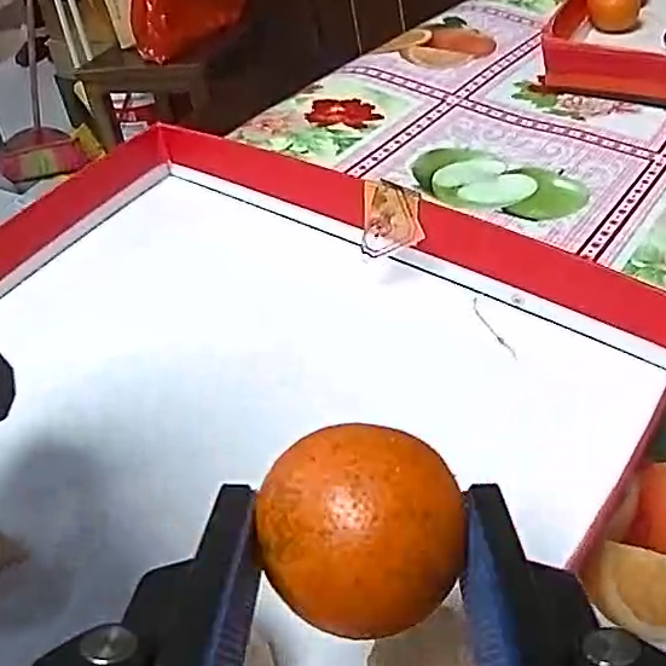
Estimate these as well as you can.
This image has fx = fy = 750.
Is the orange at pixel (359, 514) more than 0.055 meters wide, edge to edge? no
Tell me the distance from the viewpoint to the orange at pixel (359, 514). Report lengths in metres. 0.101 meters
